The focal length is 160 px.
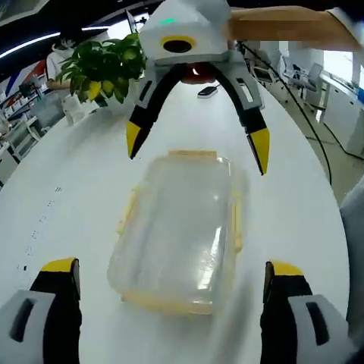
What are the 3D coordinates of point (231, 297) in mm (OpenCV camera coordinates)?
(61, 134, 146)

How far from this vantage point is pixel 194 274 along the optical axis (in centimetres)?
16.8

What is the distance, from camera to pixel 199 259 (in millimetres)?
180

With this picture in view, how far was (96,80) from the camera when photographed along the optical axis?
0.342 meters

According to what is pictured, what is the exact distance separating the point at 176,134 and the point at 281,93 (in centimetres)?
323.1

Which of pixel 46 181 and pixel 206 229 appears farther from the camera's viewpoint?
pixel 46 181

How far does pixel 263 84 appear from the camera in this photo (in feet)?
6.734

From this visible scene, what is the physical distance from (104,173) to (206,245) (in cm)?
25.6

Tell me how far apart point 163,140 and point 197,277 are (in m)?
0.296

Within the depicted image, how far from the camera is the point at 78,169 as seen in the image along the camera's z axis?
346mm

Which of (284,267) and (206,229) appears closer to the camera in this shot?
(284,267)

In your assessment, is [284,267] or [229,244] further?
[229,244]

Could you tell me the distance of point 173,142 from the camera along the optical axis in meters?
0.355

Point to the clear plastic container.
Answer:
(179, 228)

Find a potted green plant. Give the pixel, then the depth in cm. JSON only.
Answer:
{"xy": [104, 65], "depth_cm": 33.4}

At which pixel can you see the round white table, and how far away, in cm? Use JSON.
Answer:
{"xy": [47, 189], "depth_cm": 31.8}

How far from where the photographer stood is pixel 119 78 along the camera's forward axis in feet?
1.240

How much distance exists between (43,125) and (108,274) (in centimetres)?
214.1

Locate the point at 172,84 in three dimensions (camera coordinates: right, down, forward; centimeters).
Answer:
(-0.9, -11.0, 15.7)

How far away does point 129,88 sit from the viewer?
17.15 inches
